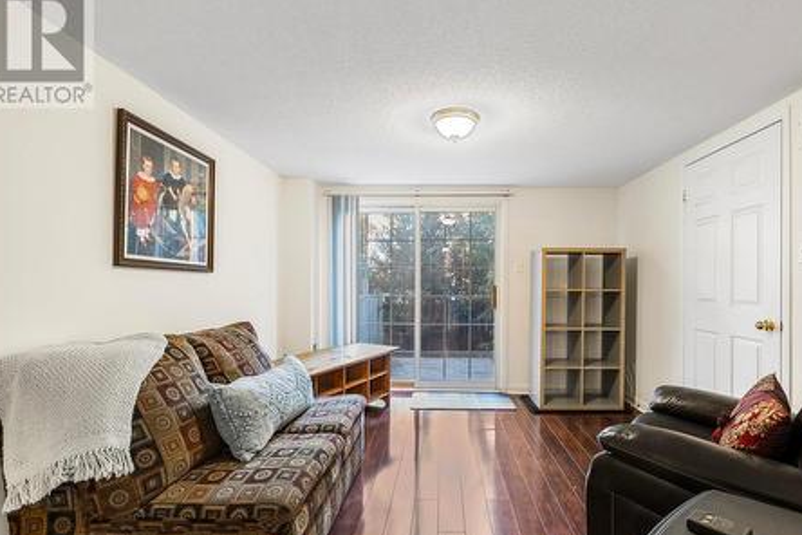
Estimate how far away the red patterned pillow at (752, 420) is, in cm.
151.6
